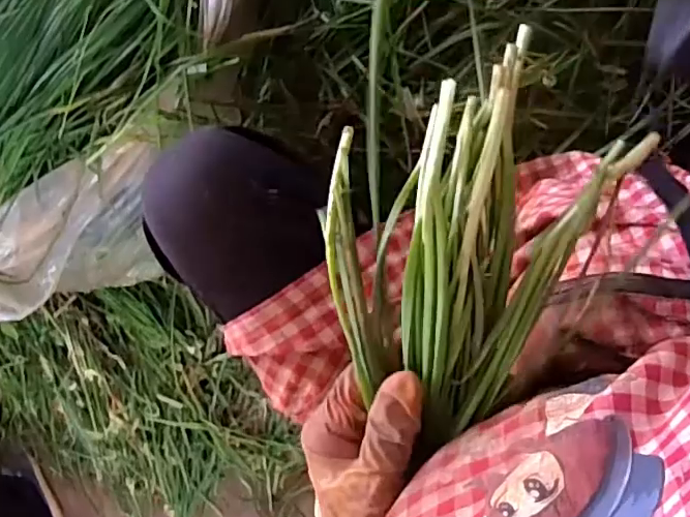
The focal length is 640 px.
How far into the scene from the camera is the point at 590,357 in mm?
313

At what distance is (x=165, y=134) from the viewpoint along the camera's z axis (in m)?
0.576

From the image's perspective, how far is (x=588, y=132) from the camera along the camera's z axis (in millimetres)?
569

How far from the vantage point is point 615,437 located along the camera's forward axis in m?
0.224

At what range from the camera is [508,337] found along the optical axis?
275 millimetres

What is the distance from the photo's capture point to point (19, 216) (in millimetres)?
630

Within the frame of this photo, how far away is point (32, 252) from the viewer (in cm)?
64.0
